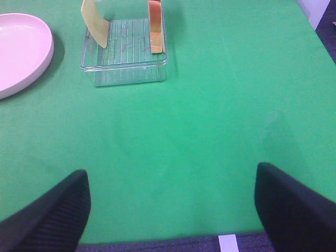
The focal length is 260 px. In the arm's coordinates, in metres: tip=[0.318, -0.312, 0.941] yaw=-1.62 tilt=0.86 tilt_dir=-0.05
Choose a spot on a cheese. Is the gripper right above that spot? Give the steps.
Cheese: pixel (94, 23)
Spot straight below the gripper: (163, 230)
Error right in the image: about -0.123 m
Error up in the image: about 0.338 m
Image right, in the arm's axes = (cos(yaw), sin(yaw)) = (cos(-1.62), sin(-1.62)) = (-0.049, -0.999)
Image up, in the arm's axes = (-sin(yaw), cos(yaw)) = (0.999, -0.049)
Move = error right * image right + error up * image up = -0.123 * (-0.049, -0.999) + 0.338 * (0.999, -0.049) = (0.344, 0.106) m
Target = tip + move = (0.318, -0.312) + (0.344, 0.106) = (0.662, -0.206) m
Distance to move = sqrt(0.344^2 + 0.106^2) = 0.360 m
Lined up (within 0.02 m)? 0.360 >= 0.02, so no
